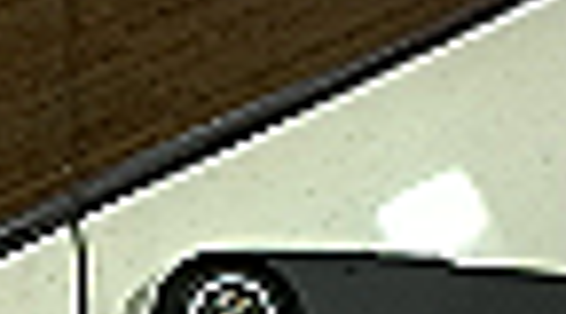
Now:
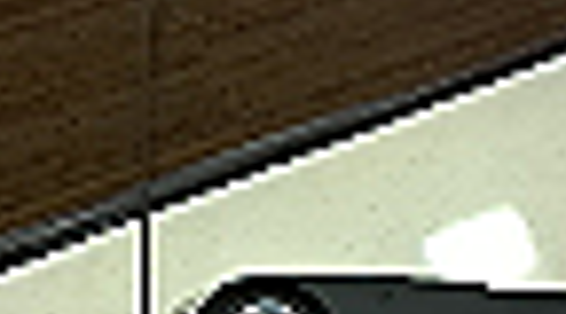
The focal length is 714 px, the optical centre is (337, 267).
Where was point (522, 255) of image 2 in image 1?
[469, 225]
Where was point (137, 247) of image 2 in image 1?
[73, 253]
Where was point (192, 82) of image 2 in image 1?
[117, 75]
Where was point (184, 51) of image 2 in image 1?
[105, 42]
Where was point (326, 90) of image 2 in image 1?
[257, 72]
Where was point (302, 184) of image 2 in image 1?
[240, 172]
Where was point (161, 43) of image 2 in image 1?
[80, 36]
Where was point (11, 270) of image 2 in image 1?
out of view
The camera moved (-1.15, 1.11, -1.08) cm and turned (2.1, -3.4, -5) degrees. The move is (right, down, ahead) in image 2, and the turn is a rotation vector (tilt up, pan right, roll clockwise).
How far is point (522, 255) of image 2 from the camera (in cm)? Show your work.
Match in image 1: (469, 225)
Lens distortion: small
Without the rotation = (469, 225) rotated by (-2.1, 3.4, 5) degrees = (515, 264)
Shift in y = 264 - 255 = 9 px, too small to triangulate
Estimated depth ~ 82.8 cm
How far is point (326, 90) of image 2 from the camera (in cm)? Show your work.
Match in image 1: (257, 72)
Lens distortion: small
Without the rotation = (257, 72) rotated by (-2.1, 3.4, 5) degrees = (316, 96)
Shift in x = 316 - 326 = -10 px
Pixels from centre = 316 - 337 = -21 px
Depth = (focal length * move right - pixels from centre * move ahead) / shift = (714 * (-1.15) - (-21) * (-1.08)) / (-10) = (-821.1 - 22.68) / (-10) = -843.78 / (-10) = 84.4 cm
